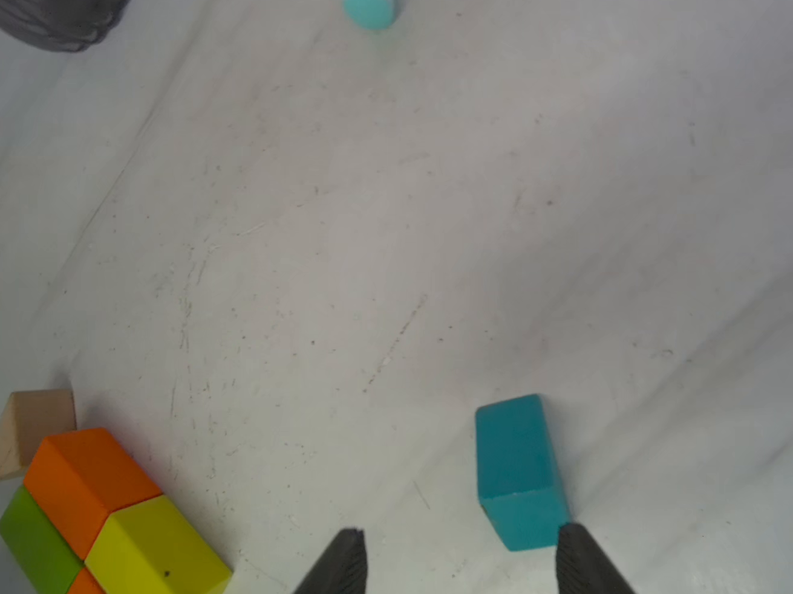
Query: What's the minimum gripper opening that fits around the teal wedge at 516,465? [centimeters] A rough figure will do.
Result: about 3 cm
